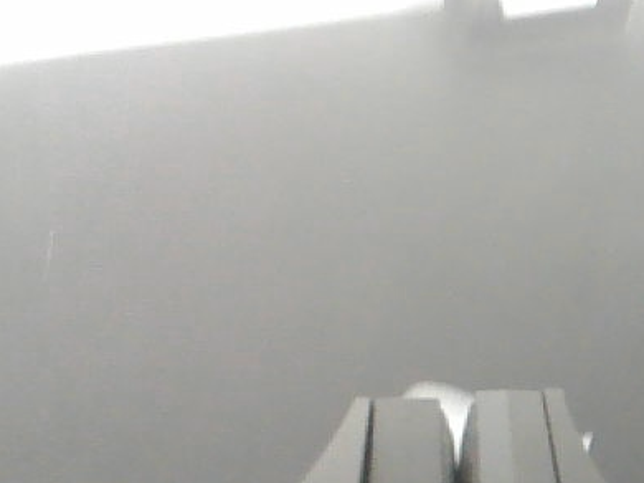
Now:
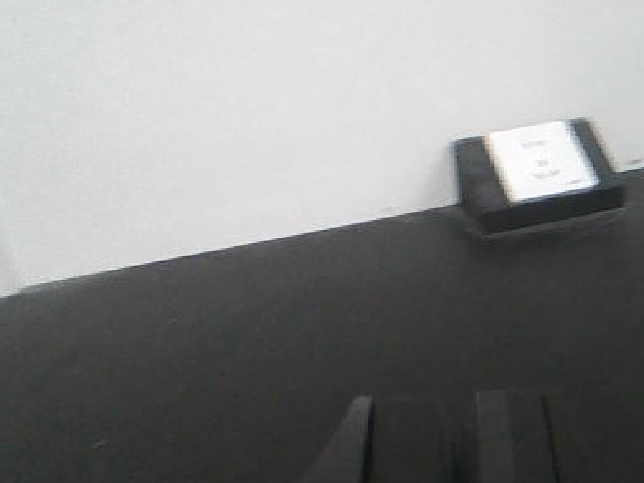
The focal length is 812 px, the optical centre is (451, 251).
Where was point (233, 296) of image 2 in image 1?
[194, 103]
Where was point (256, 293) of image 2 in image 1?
[219, 101]
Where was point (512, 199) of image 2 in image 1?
[502, 12]
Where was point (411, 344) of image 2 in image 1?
[386, 179]
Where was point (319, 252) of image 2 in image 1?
[289, 55]
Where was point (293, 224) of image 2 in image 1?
[260, 18]
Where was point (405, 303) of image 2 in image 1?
[381, 128]
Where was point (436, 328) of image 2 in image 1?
[413, 161]
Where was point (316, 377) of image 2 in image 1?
[283, 210]
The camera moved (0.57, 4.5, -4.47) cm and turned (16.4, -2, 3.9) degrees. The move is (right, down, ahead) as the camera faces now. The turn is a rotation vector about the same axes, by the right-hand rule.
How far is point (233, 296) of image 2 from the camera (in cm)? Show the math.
Same point in image 1: (194, 103)
Lens distortion: small
Without the rotation = (194, 103) rotated by (-16.4, 2, -3.9) degrees = (225, 354)
Parallax in y = 354 − 296 = 58 px
Pixels from centre = 354 − 251 = 103 px
Depth = (focal length × move down − pixels from centre × move ahead) ÷ parallax = (812 × 4.5 − 103 × (-4.47)) ÷ 58 = (3654 − (-460.41)) ÷ 58 = 4114.41 ÷ 58 = 70.9 cm
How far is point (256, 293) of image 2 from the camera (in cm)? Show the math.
Same point in image 1: (219, 101)
Lens distortion: small
Without the rotation = (219, 101) rotated by (-16.4, 2, -3.9) degrees = (250, 350)
Parallax in y = 350 − 293 = 57 px
Pixels from centre = 350 − 251 = 99 px
Depth = (focal length × move down − pixels from centre × move ahead) ÷ parallax = (812 × 4.5 − 99 × (-4.47)) ÷ 57 = (3654 − (-442.53)) ÷ 57 = 4096.53 ÷ 57 = 71.9 cm
